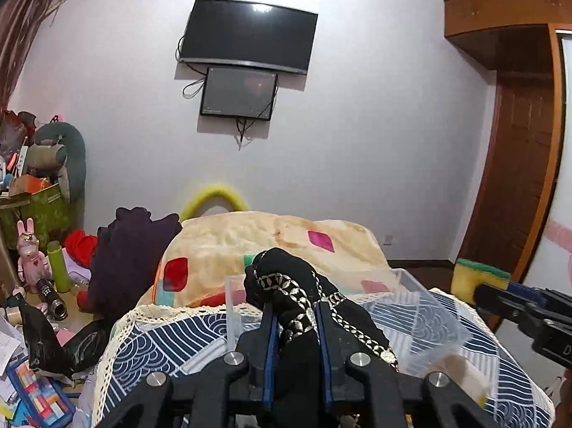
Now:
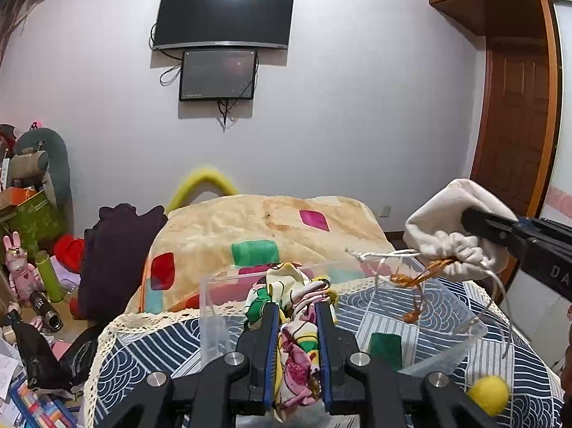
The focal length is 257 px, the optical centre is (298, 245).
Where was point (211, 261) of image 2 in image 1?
[223, 269]
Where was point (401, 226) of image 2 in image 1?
[402, 255]
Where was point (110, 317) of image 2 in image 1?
[122, 310]
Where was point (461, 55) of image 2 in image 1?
[471, 88]
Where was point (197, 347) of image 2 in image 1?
[213, 339]
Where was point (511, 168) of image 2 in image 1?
[513, 202]
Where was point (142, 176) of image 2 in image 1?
[156, 184]
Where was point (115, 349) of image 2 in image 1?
[134, 335]
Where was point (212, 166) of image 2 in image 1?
[226, 182]
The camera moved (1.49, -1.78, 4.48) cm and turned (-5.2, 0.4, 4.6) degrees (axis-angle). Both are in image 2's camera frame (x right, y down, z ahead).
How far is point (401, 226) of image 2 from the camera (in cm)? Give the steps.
Same point in image 1: (402, 255)
Lens distortion: too large to triangulate
Depth ≈ 201.8 cm
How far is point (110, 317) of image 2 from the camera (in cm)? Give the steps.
Same point in image 1: (122, 310)
Lens distortion: too large to triangulate
Depth ≈ 47.9 cm
